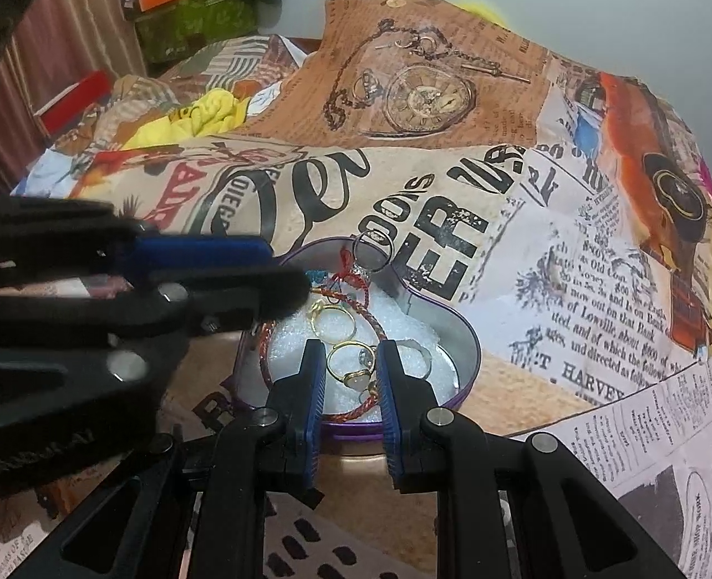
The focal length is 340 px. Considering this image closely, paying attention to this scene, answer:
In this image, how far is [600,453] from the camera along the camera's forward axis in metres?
0.128

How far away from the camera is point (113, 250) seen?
9.0cm

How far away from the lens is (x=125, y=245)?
3.59 inches

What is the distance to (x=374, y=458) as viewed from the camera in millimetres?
139

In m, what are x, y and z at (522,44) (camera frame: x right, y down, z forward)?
(0.333, -0.468, 0.483)

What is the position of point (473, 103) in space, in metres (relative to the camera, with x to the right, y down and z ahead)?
(0.157, -0.239, 0.382)

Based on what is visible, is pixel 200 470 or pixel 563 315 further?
pixel 563 315

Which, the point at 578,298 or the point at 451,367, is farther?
the point at 578,298

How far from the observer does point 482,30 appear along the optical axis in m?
0.467

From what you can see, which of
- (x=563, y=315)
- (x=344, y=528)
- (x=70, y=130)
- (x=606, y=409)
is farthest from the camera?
(x=70, y=130)

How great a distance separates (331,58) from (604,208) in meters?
0.453

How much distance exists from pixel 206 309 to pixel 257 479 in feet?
0.142

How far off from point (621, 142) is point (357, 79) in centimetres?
43.5

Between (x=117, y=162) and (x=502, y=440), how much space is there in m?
0.371

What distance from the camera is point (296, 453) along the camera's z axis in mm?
72

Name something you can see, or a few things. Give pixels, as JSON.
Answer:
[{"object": "red braided cord", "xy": [364, 312]}]

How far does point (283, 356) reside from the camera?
0.457 feet

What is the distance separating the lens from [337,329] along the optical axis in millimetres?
150
